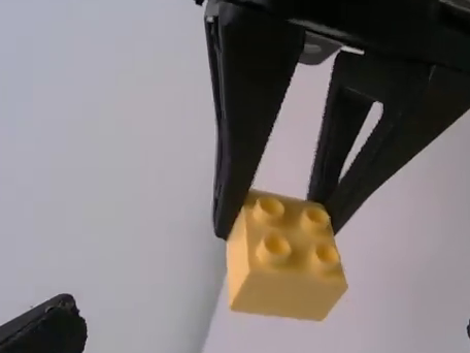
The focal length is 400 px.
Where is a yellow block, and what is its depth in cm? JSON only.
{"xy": [288, 259], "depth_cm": 11.4}
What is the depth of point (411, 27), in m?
0.10
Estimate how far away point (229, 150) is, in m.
0.11
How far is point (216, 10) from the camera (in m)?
0.10
